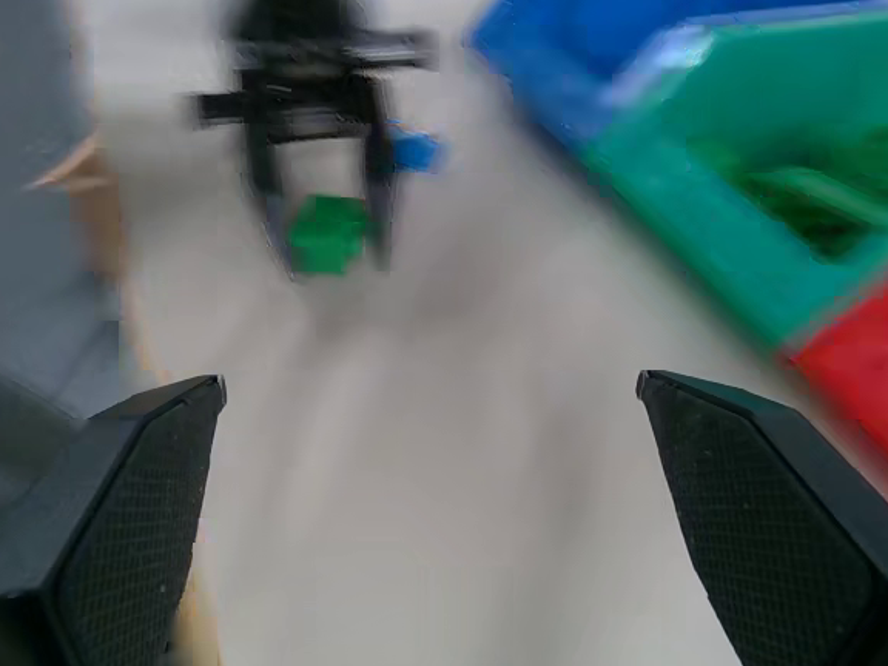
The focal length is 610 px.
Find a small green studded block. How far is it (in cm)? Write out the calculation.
Pixel: (327, 230)
Opposite edges: (325, 272), (329, 195)
Apparent span = √((329 − 325)² + (272 − 195)²) = 77 px
Physical span ≈ 3.1 cm
Depth = focal length × physical span ÷ apparent span = 610 × 3.1 ÷ 77 = 24.6 cm
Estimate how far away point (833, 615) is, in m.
0.060
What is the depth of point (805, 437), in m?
0.072
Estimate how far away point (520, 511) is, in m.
0.182
